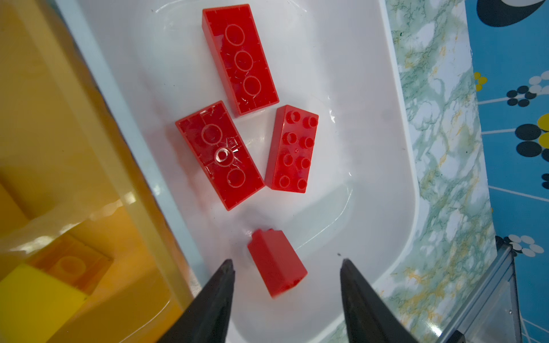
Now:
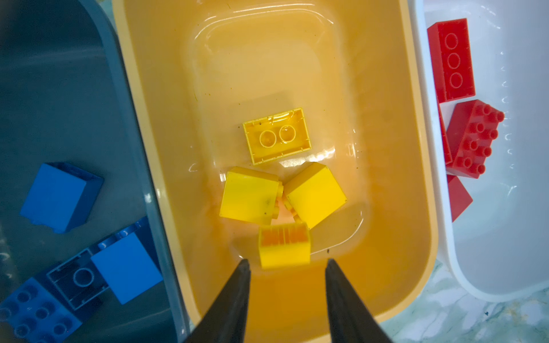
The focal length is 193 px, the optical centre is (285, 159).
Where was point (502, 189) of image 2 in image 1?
[342, 189]
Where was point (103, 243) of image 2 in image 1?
out of view
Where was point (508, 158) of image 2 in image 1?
[343, 157]
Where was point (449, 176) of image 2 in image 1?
hidden
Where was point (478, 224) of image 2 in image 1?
[323, 231]
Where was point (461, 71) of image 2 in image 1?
[257, 74]
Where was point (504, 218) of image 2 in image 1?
[346, 217]
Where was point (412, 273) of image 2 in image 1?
out of view
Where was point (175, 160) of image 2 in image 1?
out of view
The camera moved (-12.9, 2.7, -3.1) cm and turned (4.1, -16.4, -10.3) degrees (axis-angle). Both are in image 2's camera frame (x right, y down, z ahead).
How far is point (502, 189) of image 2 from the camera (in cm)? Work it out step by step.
Same point in image 1: (342, 189)
Lens distortion: small
Without the rotation = (342, 189) rotated by (-4.1, 16.4, 10.3) degrees = (402, 225)
Parallax in x = 402 - 502 = -100 px
Pixels from centre = 402 - 285 = 117 px
Depth = (focal length * move right - pixels from centre * move ahead) / parallax = (193 * (-12.9) - 117 * (-3.1)) / (-100) = (-2489.7 - (-362.7)) / (-100) = -2127 / (-100) = 21.3 cm
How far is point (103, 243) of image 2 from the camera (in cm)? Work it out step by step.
Same point in image 1: out of view, so can't triangulate
Depth by eye: about 13.4 cm
